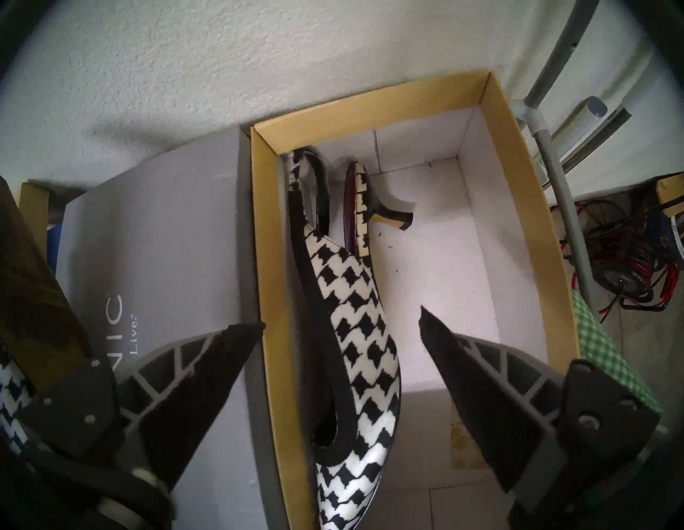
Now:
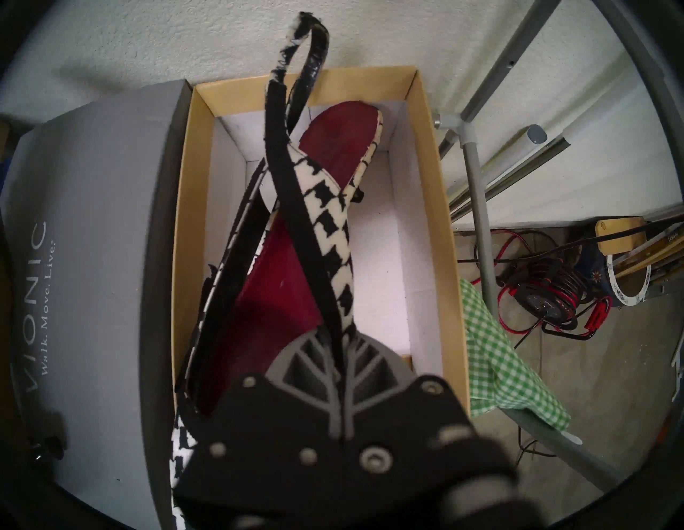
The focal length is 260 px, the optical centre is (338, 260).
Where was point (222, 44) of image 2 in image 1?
[263, 78]
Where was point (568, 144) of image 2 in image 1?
[629, 115]
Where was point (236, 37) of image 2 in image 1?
[277, 67]
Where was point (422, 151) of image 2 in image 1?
[510, 157]
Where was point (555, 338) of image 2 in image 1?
[633, 313]
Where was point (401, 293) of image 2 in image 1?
[496, 308]
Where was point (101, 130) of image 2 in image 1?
[161, 193]
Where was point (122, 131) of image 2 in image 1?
[185, 192]
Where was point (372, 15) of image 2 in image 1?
[418, 14]
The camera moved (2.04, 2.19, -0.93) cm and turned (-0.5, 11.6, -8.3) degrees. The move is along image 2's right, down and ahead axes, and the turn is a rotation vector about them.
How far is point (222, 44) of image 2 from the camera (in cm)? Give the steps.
In image 1: (263, 78)
Lens distortion: too large to triangulate
Estimated depth ≈ 17.5 cm
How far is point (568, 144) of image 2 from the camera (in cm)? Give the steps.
In image 1: (629, 115)
Lens distortion: too large to triangulate
Estimated depth ≈ 25.4 cm
